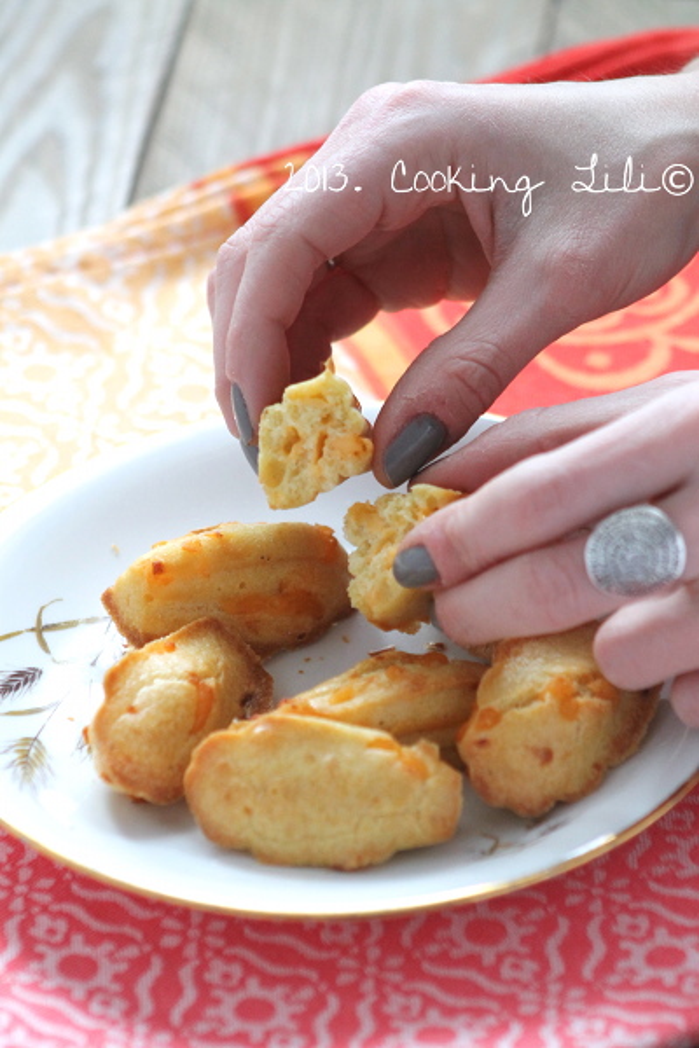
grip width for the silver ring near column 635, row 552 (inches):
0.9
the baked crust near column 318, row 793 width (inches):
1.2
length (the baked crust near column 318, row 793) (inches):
2.4
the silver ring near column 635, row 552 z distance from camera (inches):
15.6
